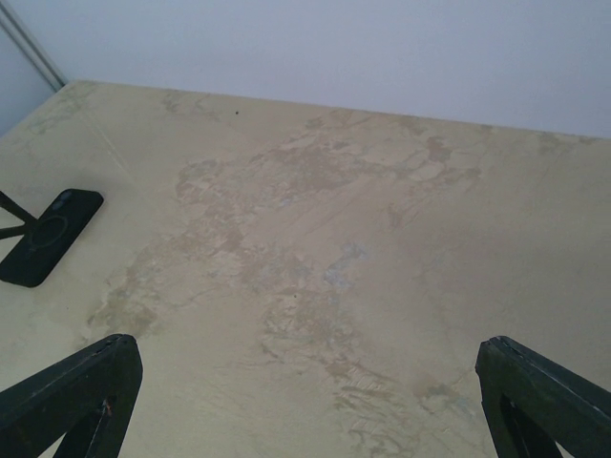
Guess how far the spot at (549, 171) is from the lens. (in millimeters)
about 405 millimeters
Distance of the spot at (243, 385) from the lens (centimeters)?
about 33 centimeters
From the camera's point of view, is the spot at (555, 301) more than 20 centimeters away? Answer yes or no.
yes
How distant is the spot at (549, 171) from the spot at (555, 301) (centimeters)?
about 16 centimeters
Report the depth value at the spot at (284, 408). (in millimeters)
about 312 millimeters
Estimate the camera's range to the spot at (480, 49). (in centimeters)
about 40 centimeters
